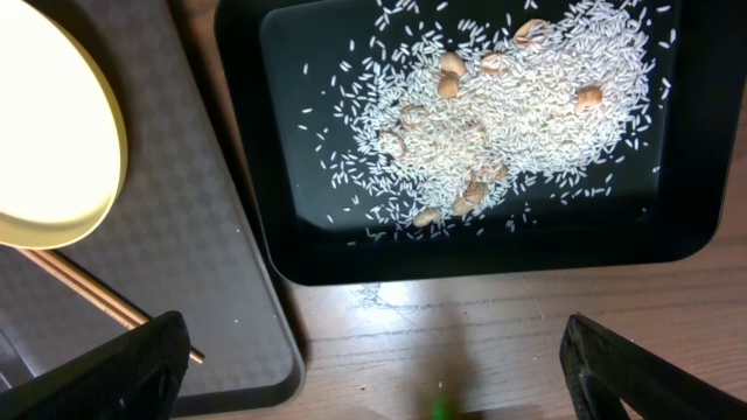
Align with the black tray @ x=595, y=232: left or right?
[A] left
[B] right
B
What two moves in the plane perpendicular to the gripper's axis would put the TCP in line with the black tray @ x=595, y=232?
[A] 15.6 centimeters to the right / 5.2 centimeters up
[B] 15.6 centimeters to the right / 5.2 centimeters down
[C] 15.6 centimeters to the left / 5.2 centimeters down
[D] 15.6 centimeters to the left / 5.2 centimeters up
B
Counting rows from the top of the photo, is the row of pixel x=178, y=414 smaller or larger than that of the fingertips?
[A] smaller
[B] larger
B
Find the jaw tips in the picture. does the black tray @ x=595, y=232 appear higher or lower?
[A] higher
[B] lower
A
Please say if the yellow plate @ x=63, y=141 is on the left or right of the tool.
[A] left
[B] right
A
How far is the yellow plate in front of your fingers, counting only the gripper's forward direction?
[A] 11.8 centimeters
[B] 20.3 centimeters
B
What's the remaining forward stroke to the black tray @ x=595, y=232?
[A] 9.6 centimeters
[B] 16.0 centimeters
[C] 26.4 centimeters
B
